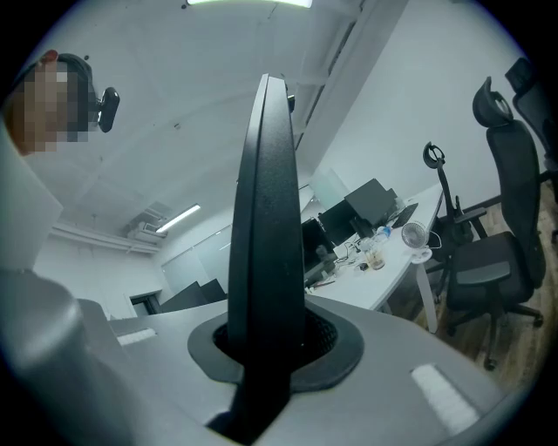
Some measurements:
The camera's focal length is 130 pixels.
Say whether the spot at pixel <239, 149> sits closer to the lens than the spot at pixel <360, 194> does. Answer in JSON.
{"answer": false}
Say whether the spot at pixel <321, 258> sits closer to the lens than the spot at pixel <266, 212> does. Answer in JSON.
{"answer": false}
Say whether the spot at pixel <234, 118> sits closer to the lens than the spot at pixel <191, 200> does. Answer in JSON.
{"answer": true}
Depth to the spot at pixel <371, 139>, please. (Unit: metres) A rough figure will do. Answer in JSON.
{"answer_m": 1.9}
